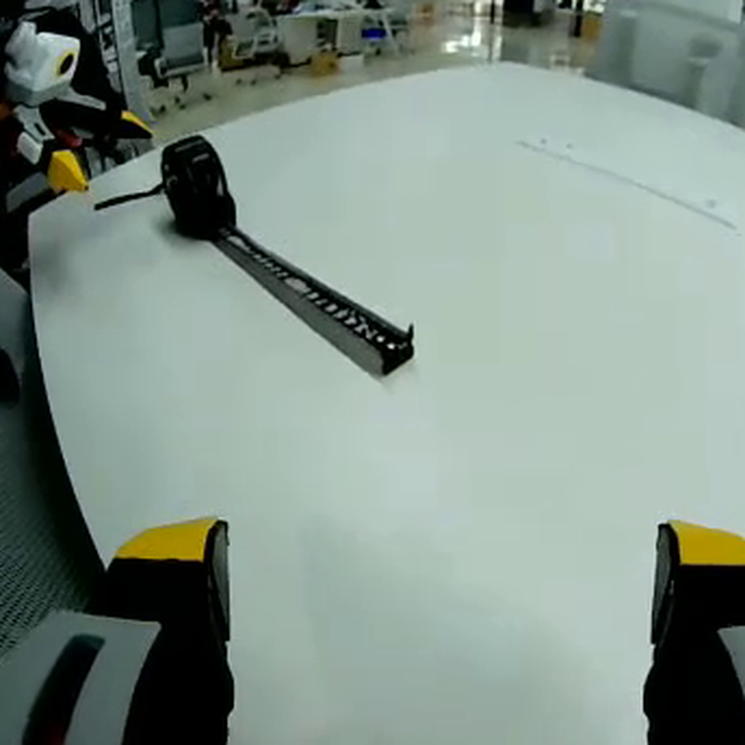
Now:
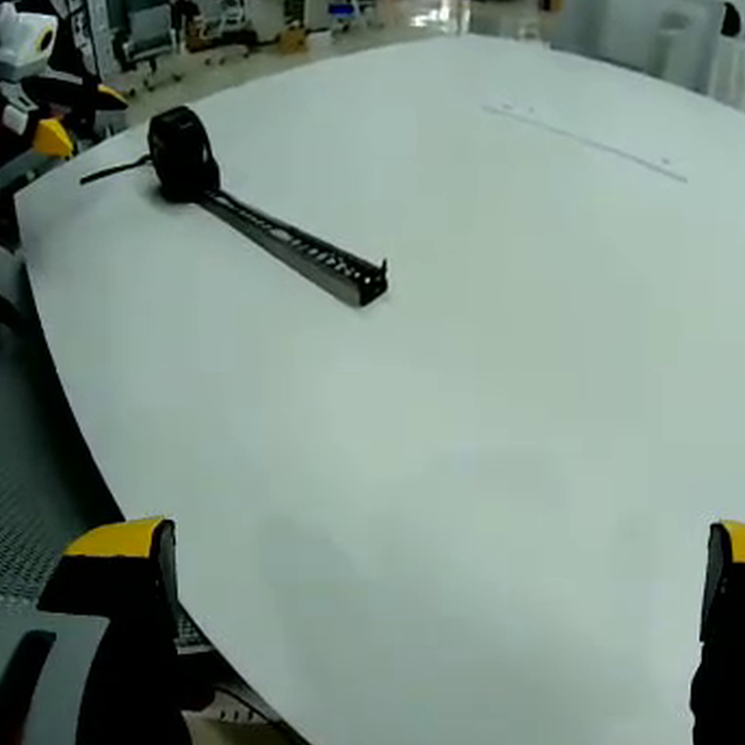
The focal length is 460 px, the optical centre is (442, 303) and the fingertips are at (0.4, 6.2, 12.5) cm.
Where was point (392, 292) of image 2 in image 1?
[418, 361]
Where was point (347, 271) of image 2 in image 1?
[369, 334]
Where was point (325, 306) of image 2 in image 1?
[345, 372]
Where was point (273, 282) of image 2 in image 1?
[289, 339]
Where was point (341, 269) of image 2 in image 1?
[362, 331]
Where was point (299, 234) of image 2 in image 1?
[317, 286]
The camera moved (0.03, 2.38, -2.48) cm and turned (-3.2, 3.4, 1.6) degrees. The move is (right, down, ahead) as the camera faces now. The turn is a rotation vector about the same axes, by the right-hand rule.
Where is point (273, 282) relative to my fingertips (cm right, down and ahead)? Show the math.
Same point in image 1: (289, 339)
Lens distortion: too large to triangulate
Depth by eye ≈ 30.3 cm
Right of the camera ≈ -11.7 cm
Down from the camera ≈ -1.4 cm
From the fingertips = (right, down, depth) - fingertips = (-11.7, -1.4, 30.3) - (0.4, 6.2, 12.5) = (-12.1, -7.6, 17.8) cm
Between the fingers? no
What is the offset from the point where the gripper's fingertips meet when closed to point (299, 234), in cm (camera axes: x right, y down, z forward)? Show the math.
Same point in image 1: (317, 286)
Lens distortion: small
With the camera's turn undone = (317, 286) rotated by (3.2, -3.4, -1.6) degrees = (286, 264)
Disparity in y = 264 - 234 = 30 px
Pixels from centre = 264 - 303 = -39 px
Depth = (focal length * move down - pixels from centre * move ahead) / disparity = (460 * 2.38 - (-39) * (-2.48)) / 30 = (1094.8 - 96.72) / 30 = 998.08 / 30 = 33.3 cm
Right of the camera ≈ -10.8 cm
Down from the camera ≈ -5.1 cm
From the fingertips = (right, down, depth) - fingertips = (-10.8, -5.1, 33.3) - (0.4, 6.2, 12.5) = (-11.2, -11.3, 20.8) cm
Between the fingers? no
